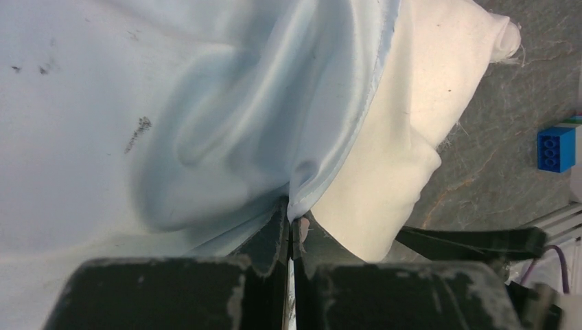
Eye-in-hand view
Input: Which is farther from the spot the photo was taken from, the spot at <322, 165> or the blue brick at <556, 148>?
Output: The blue brick is deeper.
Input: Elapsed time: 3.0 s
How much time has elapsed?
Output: 3.0 s have elapsed.
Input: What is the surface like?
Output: Dark grey, with faint brownish veins
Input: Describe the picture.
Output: A dark gripper holds a pinch of pale blue fabric, with a cream cloth beneath it and a small blue toy brick off to the right on a grey surface.
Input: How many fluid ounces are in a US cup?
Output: 8 fluid ounces
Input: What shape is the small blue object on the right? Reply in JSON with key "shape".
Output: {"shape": "rectangular block"}
